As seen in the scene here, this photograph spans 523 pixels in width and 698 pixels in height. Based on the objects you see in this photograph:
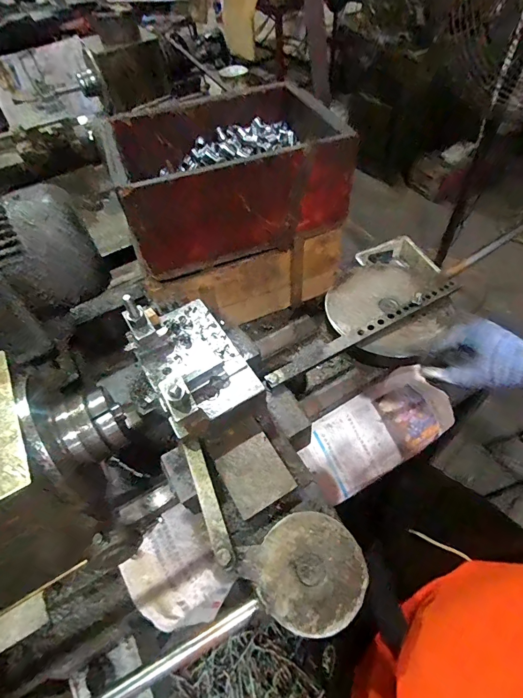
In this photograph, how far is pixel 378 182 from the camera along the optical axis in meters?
2.35

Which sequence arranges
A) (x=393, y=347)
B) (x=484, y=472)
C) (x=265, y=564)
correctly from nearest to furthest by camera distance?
(x=265, y=564) → (x=393, y=347) → (x=484, y=472)

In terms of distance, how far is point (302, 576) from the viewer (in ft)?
1.15

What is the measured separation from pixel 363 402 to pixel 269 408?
0.18m

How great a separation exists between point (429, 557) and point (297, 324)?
1.285 ft

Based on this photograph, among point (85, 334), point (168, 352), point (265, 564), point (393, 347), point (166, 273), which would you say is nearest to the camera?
point (265, 564)

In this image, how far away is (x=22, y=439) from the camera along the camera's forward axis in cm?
31.7

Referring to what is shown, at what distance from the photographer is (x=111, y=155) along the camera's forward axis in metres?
0.54

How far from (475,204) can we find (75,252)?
254.3 centimetres

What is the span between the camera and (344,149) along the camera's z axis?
0.55 metres

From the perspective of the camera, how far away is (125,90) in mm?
1025

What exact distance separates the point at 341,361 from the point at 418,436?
177 millimetres

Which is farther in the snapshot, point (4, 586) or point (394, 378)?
point (394, 378)

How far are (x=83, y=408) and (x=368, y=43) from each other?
8.322 feet

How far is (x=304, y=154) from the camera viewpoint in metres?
0.54

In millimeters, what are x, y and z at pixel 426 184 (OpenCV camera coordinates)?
(1020, -1020, 2326)

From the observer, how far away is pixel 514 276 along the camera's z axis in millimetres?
1818

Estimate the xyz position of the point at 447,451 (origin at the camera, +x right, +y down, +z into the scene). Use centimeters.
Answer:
(63.8, 35.1, 128.9)

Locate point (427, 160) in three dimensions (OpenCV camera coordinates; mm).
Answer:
(990, -1124, 2239)

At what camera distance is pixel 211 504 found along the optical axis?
15.27 inches

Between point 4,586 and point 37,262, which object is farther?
point 37,262

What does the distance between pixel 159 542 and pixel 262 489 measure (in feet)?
0.66

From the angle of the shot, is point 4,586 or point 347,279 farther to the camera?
point 347,279
